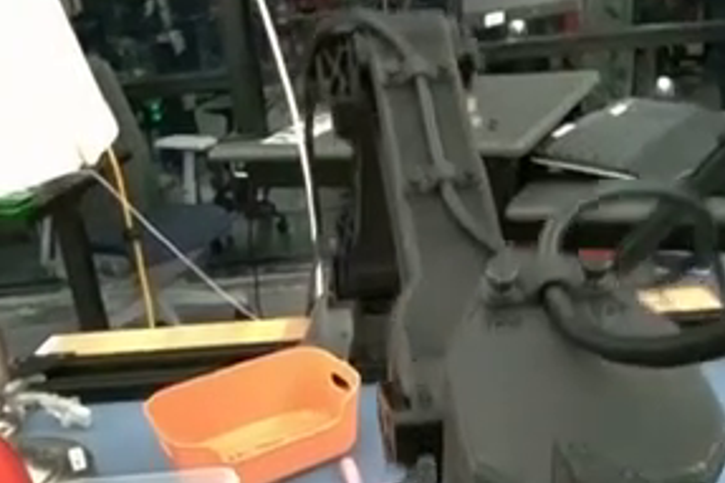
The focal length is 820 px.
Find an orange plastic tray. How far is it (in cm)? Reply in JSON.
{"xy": [258, 418], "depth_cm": 68.8}
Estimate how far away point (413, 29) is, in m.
0.384
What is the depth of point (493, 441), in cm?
18.0
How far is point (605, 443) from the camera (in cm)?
17.9
